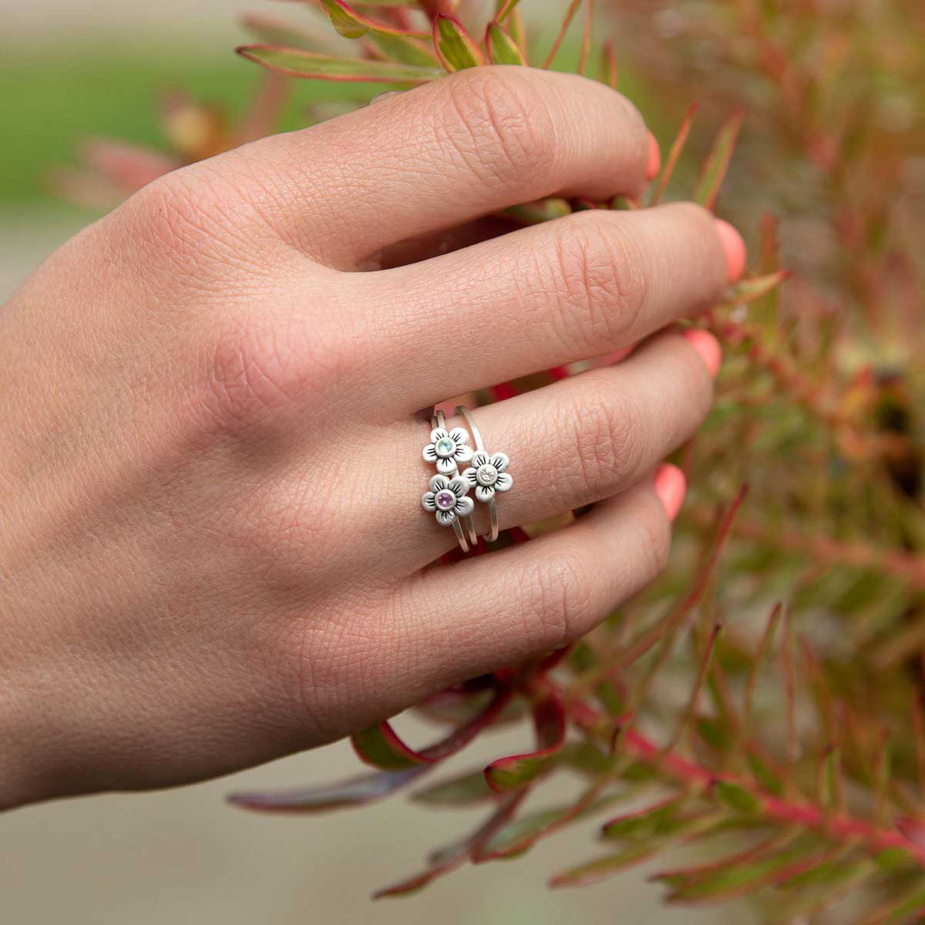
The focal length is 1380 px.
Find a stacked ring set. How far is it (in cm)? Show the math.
Location: (463, 482)
Edges: (456, 410), (475, 545)
Size in pixels = √((475 - 456)² + (545 - 410)²) = 136 px
True size ≈ 1.9 cm
Distance from the camera = focal length · true size / size in pixels = 1380 · 1.9 / 136 = 19.3 cm
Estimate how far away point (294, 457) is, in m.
0.20
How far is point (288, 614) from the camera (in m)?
0.20
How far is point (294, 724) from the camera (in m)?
0.20
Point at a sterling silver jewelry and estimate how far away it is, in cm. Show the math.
Location: (486, 475)
Edges: (467, 408), (496, 538)
Size in pixels = √((496 - 467)² + (538 - 408)²) = 133 px
True size ≈ 1.9 cm
Distance from the camera = focal length · true size / size in pixels = 1380 · 1.9 / 133 = 19.7 cm
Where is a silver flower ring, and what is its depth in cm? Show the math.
Location: (450, 481)
Edges: (439, 411), (463, 551)
Size in pixels = √((463 - 439)² + (551 - 411)²) = 142 px
True size ≈ 2.0 cm
Distance from the camera = focal length · true size / size in pixels = 1380 · 2.0 / 142 = 19.4 cm
